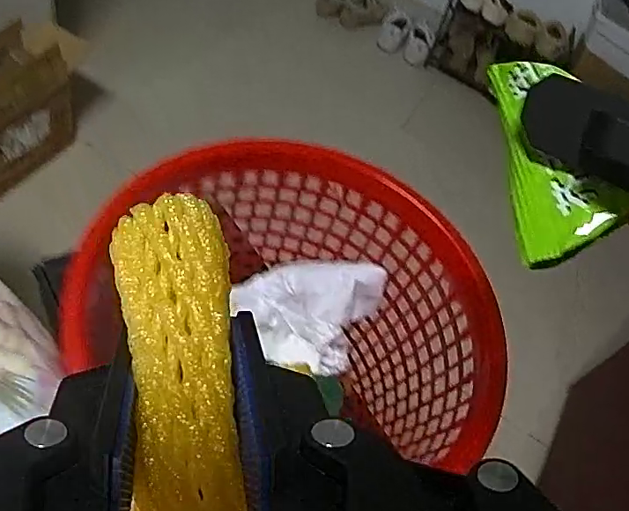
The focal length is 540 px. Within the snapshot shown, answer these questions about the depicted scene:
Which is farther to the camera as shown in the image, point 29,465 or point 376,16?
point 376,16

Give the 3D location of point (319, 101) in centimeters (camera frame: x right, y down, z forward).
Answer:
(2.1, -40.1, 139.8)

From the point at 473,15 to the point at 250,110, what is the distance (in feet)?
2.484

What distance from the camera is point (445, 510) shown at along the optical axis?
0.073 m

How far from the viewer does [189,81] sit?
132.4 cm

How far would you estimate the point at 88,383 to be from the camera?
0.287 feet

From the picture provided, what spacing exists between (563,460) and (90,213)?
41.12 inches

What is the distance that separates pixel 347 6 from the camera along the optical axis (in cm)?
163.3

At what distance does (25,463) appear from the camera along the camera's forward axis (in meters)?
0.063

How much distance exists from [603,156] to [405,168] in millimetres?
1255

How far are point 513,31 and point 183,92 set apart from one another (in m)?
0.970

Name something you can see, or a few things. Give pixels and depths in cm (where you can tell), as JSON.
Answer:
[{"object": "green packet", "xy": [553, 188], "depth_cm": 12.1}, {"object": "shoe rack", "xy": [492, 29], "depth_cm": 147.6}, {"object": "red mesh basket", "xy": [447, 320]}, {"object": "open cardboard box", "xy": [7, 108], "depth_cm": 86.0}, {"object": "yellow foam fruit net", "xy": [174, 320]}]

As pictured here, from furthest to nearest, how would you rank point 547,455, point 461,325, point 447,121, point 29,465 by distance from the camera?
point 447,121 > point 547,455 > point 461,325 > point 29,465

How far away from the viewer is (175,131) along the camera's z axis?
120.9cm

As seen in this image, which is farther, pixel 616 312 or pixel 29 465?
pixel 616 312

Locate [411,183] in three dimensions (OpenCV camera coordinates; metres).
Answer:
(0.241, -0.169, 1.307)

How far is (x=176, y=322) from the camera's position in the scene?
0.318ft

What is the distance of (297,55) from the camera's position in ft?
4.929
